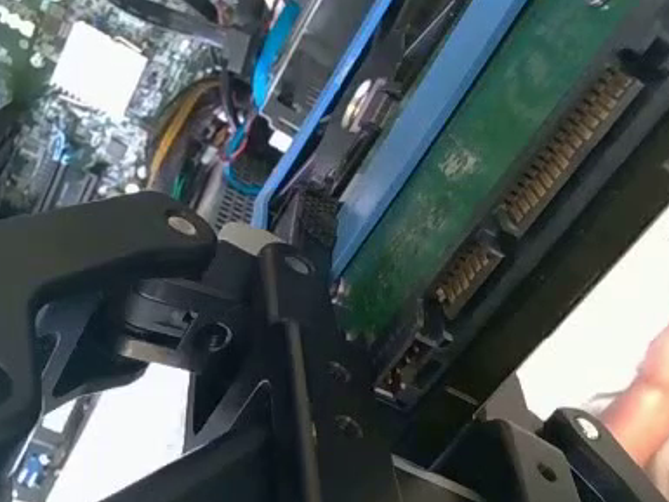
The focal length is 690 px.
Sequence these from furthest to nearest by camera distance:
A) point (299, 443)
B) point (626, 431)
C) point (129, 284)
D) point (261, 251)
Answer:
point (626, 431)
point (261, 251)
point (129, 284)
point (299, 443)

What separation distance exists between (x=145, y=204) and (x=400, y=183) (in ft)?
0.151

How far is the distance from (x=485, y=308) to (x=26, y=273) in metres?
0.062

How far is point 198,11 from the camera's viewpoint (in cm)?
28.4

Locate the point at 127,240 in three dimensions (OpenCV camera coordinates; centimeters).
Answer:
(-2.9, -0.1, 9.7)

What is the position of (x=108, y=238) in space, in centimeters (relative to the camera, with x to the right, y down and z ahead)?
(-3.1, -0.2, 9.5)

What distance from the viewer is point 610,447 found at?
0.113 metres

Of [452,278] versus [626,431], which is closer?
[452,278]

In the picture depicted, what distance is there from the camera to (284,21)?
0.324 meters

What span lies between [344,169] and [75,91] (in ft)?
1.004

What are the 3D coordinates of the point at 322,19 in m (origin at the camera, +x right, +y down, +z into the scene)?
(-0.005, -0.091, 0.276)

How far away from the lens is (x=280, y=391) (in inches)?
3.36

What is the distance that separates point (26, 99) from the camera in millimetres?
418

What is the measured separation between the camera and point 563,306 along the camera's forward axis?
9.8 cm

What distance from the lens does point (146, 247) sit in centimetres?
9.7

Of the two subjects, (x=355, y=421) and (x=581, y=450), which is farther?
(x=581, y=450)

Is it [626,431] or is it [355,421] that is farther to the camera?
[626,431]

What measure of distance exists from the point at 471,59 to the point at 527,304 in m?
0.044

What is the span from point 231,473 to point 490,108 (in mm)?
70

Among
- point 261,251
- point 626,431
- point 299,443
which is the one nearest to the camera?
point 299,443

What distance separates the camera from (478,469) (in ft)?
0.327

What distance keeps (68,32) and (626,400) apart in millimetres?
591

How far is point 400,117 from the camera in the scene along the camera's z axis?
0.141 metres
